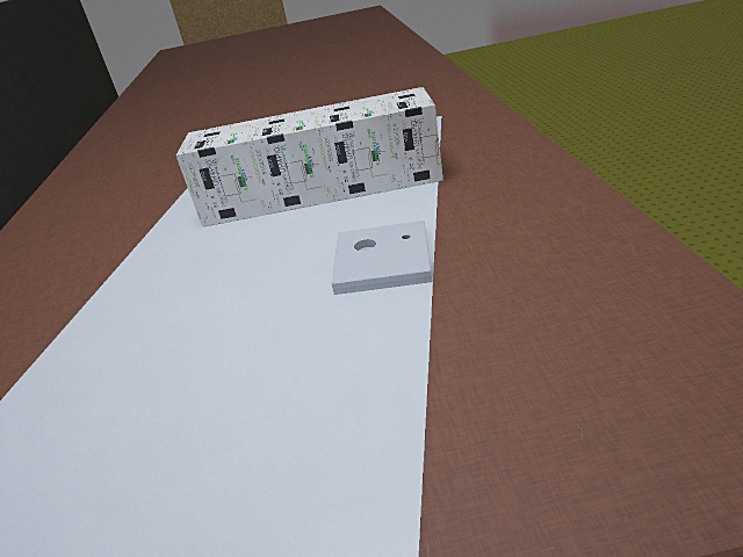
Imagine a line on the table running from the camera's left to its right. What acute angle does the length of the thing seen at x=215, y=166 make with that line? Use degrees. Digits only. 5
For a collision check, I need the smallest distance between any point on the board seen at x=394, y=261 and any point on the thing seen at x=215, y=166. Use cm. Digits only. 8
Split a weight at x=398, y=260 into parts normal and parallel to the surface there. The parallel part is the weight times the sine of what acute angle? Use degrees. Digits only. 0
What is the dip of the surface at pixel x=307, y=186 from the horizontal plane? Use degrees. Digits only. 90
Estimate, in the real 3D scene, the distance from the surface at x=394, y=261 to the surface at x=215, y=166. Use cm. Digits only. 19
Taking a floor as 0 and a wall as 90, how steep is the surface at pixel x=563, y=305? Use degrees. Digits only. 0
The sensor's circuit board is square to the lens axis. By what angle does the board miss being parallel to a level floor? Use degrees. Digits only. 58
